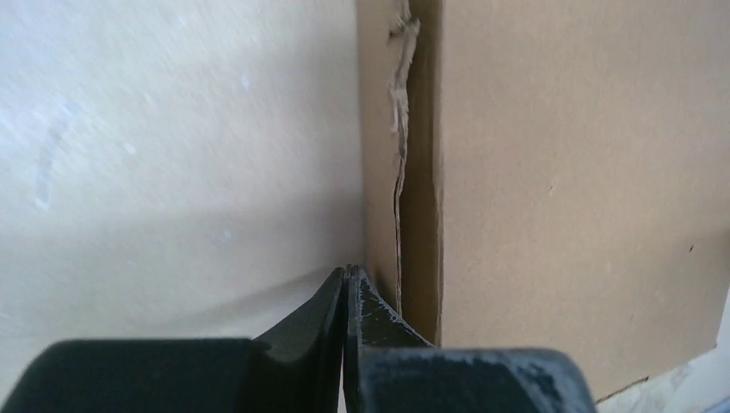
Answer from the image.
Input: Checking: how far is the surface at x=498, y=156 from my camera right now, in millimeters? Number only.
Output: 116
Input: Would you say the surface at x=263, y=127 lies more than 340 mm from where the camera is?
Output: no
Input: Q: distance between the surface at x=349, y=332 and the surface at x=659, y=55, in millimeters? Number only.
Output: 147
